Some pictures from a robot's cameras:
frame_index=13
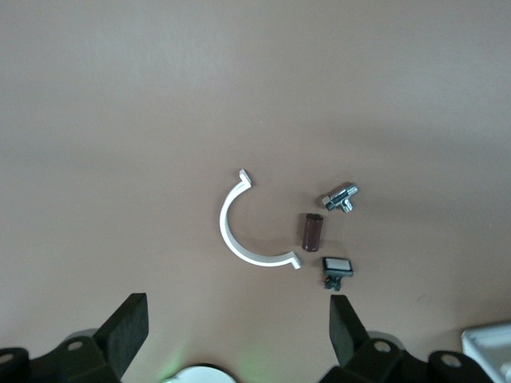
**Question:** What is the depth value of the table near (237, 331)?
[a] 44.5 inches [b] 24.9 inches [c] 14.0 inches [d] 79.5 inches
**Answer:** [b]

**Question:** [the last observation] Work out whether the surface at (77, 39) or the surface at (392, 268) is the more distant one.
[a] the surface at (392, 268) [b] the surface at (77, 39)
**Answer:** [a]

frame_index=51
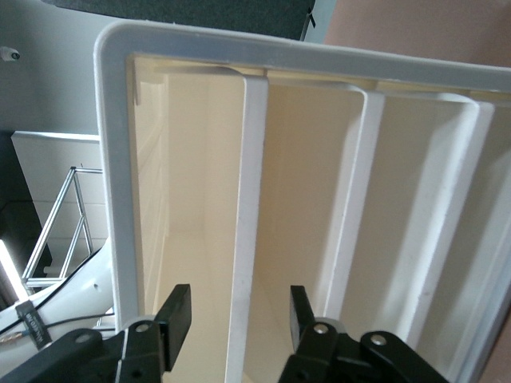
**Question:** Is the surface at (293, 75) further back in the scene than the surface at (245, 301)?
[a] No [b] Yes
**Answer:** [a]

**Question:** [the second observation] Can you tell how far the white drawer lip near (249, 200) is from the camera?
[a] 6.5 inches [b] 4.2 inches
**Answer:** [a]

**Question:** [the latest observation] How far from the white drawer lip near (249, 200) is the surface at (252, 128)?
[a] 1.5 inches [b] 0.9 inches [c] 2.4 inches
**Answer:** [a]

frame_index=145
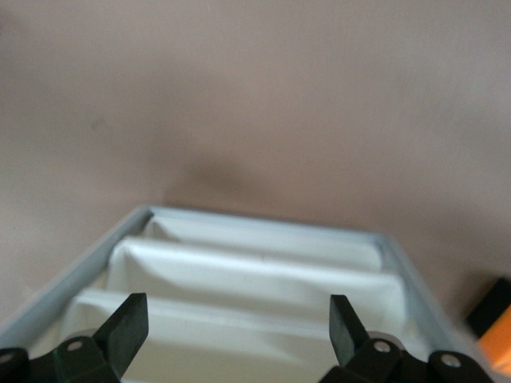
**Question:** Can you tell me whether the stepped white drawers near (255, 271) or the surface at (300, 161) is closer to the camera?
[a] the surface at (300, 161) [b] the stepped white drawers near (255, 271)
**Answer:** [b]

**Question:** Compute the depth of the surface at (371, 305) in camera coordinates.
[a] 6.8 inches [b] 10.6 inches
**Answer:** [b]

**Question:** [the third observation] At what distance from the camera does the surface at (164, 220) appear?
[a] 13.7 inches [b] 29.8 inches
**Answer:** [a]

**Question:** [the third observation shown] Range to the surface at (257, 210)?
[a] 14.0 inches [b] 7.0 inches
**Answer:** [a]

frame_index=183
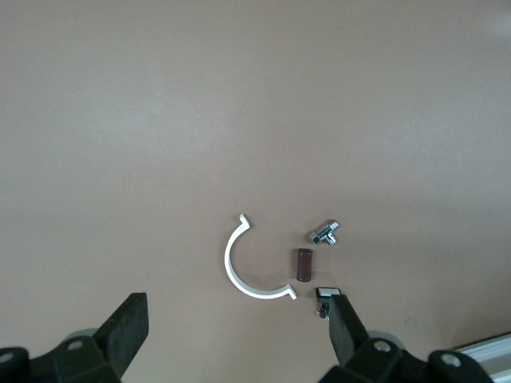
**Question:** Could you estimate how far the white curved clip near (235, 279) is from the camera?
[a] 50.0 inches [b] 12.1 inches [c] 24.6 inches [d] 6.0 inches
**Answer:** [c]

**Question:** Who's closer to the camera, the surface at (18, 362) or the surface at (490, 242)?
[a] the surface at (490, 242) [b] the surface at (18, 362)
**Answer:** [b]

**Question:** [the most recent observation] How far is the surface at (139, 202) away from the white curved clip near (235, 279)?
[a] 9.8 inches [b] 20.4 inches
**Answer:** [a]

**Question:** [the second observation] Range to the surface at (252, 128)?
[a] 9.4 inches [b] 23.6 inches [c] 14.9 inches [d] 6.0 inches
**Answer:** [d]

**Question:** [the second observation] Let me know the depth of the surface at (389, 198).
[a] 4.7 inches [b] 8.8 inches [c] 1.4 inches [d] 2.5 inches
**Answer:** [b]

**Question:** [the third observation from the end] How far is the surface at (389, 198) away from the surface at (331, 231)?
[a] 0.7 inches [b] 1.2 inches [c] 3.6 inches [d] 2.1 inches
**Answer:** [d]

